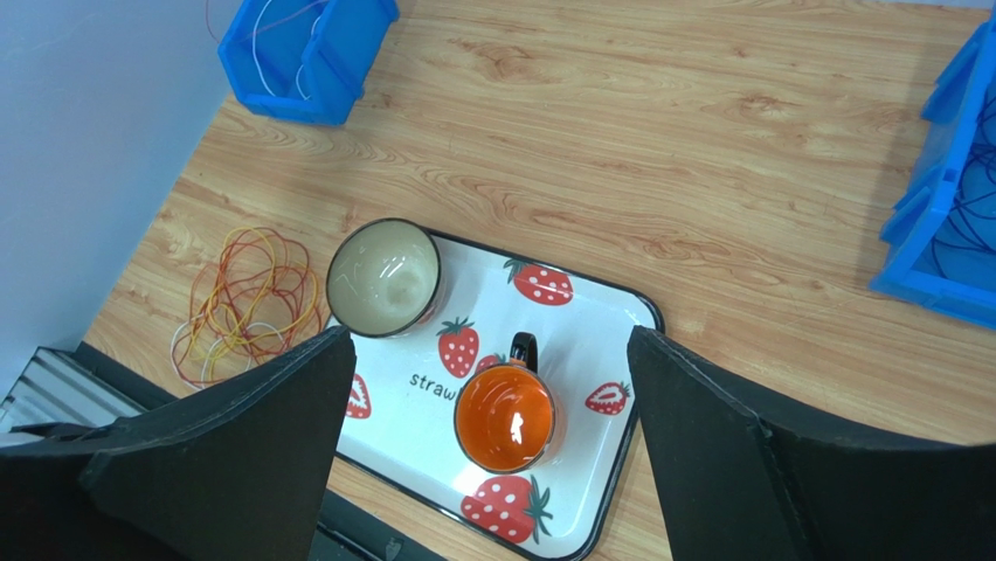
Horizontally, the gripper falls on this side of the beige bowl at <385, 269> in the photo: right
between the tray at <395, 438> and the orange mug at <510, 421>, the one farther from the fingertips is the tray.
In this shot, the vertical image direction of the beige bowl at <385, 269> with respect to the orange mug at <510, 421> is up.
